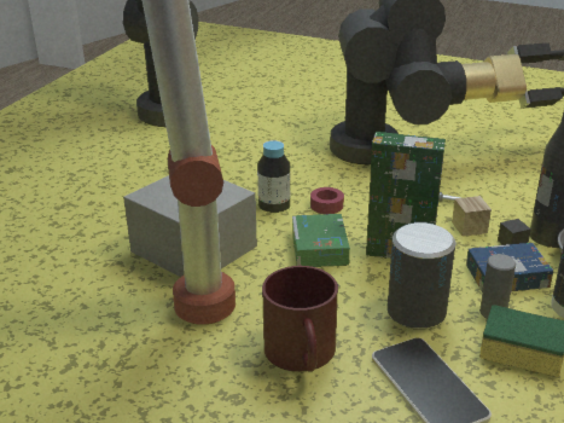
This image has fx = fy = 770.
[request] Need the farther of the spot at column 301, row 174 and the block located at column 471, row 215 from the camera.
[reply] the spot at column 301, row 174
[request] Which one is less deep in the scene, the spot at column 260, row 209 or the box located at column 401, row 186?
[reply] the box located at column 401, row 186
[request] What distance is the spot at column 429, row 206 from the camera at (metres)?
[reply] 0.991 m
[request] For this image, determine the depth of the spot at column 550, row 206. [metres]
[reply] 1.037 m
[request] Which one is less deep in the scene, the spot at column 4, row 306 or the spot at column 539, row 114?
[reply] the spot at column 4, row 306
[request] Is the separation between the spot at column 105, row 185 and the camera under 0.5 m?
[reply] nope
